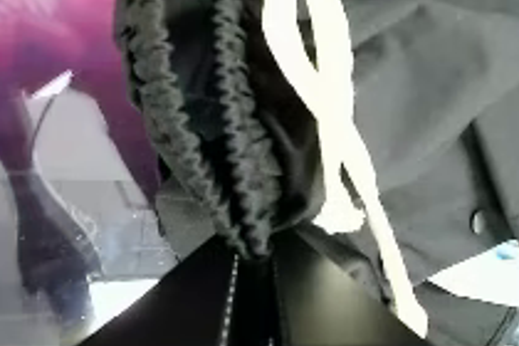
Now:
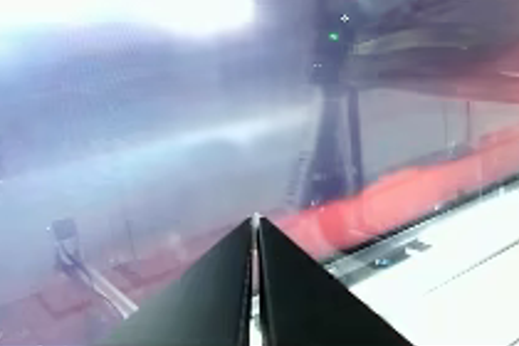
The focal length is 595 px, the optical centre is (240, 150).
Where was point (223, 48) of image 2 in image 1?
out of view
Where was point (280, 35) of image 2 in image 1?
out of view
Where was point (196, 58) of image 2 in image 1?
out of view
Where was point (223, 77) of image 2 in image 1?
out of view
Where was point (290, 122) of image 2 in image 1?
out of view
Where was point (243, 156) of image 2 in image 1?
out of view
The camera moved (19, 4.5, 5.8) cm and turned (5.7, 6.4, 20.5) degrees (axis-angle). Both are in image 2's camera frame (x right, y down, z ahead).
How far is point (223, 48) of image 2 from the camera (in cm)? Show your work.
Match in image 1: out of view, so can't triangulate
Depth ~ 36.6 cm
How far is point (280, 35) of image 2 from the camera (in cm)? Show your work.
Match in image 1: out of view, so can't triangulate
Depth ~ 38.7 cm
